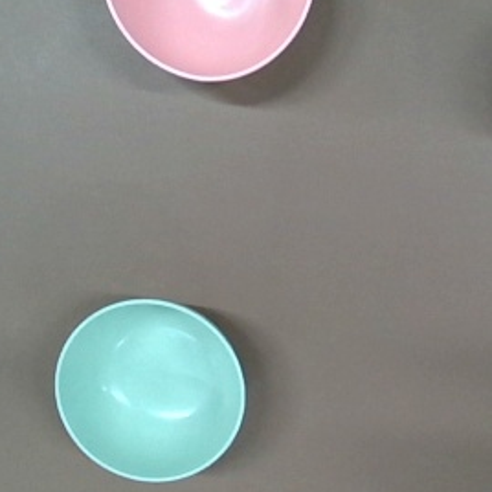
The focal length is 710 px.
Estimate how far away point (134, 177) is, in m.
0.523
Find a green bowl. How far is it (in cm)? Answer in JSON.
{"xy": [149, 384], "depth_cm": 55.0}
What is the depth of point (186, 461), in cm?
52.2
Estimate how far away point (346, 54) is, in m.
0.500
